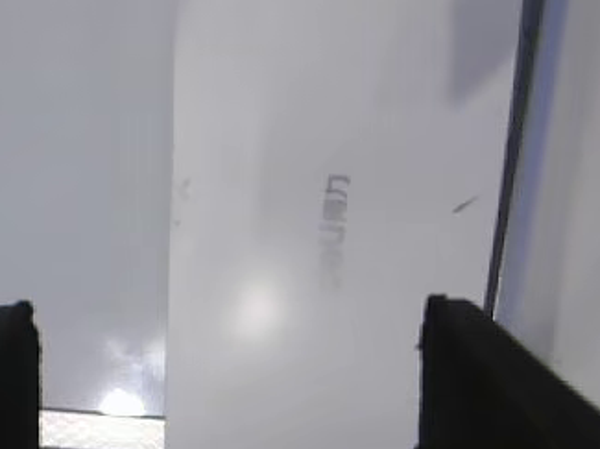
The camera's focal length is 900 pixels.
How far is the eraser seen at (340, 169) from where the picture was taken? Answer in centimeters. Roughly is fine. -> 17 cm
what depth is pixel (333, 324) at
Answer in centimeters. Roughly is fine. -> 18 cm
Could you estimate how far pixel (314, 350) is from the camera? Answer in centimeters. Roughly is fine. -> 18 cm
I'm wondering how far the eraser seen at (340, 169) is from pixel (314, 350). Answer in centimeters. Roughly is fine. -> 4 cm
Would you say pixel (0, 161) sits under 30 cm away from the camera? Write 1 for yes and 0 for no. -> 1
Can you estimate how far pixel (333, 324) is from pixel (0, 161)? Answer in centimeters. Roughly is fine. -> 8 cm
